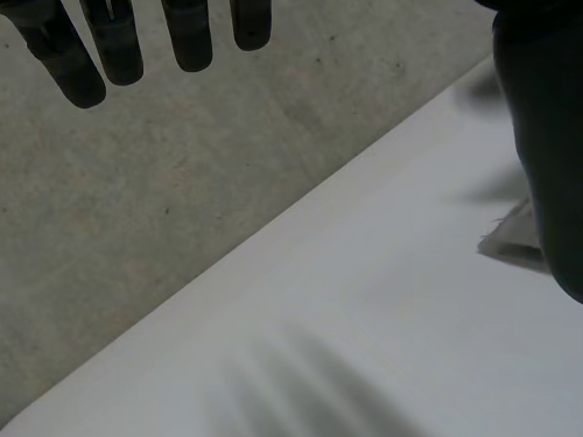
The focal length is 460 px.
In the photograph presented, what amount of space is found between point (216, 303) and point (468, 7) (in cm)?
63.9

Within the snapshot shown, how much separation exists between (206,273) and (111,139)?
8.59 inches

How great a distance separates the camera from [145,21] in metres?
0.582

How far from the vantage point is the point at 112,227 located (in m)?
0.594

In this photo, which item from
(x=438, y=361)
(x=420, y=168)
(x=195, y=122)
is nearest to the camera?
(x=438, y=361)

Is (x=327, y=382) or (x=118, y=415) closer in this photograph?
(x=327, y=382)

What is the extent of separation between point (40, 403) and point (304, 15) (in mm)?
635

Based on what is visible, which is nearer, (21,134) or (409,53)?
(21,134)

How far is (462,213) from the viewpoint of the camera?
371mm

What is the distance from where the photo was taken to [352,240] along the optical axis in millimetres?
445

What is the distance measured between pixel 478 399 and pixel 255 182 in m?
0.487

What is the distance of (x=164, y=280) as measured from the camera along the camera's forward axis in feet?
2.053

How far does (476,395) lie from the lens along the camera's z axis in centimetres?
21.6

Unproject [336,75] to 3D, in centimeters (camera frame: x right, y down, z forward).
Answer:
(6.7, -21.5, 69.2)

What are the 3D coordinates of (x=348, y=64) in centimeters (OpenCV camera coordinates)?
(8.5, -23.3, 69.7)

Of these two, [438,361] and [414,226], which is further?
[414,226]

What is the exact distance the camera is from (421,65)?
74.7cm

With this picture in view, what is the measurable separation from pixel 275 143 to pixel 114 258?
27.6cm

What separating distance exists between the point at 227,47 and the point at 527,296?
20.20 inches

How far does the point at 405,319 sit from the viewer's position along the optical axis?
29.4 centimetres

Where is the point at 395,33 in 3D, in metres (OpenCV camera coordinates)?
(0.162, -0.290, 0.723)

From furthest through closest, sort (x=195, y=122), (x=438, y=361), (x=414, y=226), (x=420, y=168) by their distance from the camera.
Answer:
1. (x=195, y=122)
2. (x=420, y=168)
3. (x=414, y=226)
4. (x=438, y=361)

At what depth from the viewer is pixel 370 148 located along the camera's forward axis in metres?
0.706
